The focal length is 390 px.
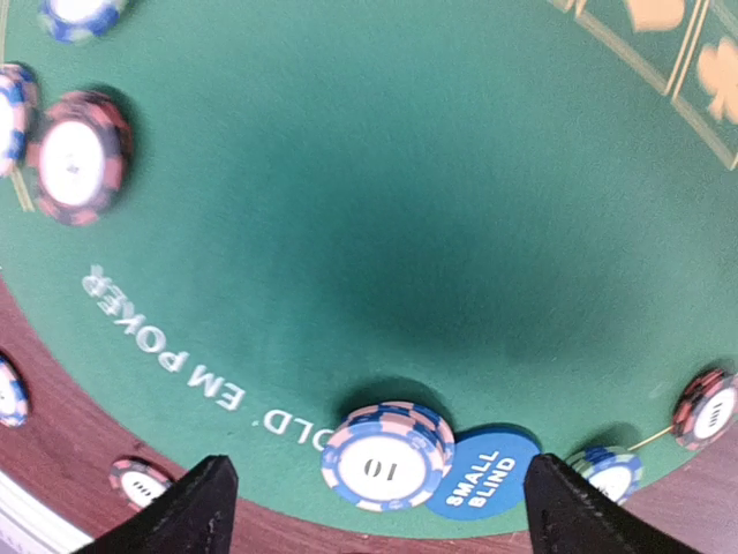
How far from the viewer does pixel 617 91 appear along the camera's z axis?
3.88 inches

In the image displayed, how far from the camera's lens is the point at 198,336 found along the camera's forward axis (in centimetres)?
11.9

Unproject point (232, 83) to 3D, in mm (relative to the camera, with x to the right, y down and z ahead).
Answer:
(-41, -55, 98)

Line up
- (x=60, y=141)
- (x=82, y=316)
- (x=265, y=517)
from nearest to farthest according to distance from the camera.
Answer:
(x=60, y=141) → (x=82, y=316) → (x=265, y=517)

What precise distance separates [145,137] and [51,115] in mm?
36

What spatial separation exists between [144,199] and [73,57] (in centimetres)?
6.2

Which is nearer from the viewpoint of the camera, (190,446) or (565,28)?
(565,28)

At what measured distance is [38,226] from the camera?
0.108m

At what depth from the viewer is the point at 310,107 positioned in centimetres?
10.1

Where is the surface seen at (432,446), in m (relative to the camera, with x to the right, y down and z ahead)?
(0.018, 0.053, 0.112)

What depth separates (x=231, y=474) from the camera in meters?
0.097

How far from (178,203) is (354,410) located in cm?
8.7

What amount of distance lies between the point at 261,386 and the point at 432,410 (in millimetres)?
59

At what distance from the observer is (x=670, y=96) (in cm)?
9.8

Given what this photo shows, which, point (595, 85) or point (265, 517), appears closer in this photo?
point (595, 85)

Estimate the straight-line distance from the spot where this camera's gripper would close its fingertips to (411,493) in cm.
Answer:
3.3

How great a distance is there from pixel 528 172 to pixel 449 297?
44 millimetres

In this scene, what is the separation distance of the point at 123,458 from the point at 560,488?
171mm

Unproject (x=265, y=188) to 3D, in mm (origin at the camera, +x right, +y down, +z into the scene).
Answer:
(-31, -24, 107)

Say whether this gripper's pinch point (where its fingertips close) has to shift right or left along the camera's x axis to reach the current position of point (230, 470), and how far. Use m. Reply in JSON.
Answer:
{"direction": "left", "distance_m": 0.043}

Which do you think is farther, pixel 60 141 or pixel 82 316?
pixel 82 316

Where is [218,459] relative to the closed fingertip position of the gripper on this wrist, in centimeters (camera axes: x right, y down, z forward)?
(-4.4, -0.5, -0.1)

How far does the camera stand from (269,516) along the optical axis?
0.476 ft

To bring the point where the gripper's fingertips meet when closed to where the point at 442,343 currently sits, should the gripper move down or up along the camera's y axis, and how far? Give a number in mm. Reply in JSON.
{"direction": "up", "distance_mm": 33}

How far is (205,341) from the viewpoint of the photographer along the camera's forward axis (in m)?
0.120

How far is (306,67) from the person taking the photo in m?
0.098

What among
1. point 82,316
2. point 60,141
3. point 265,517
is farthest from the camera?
point 265,517
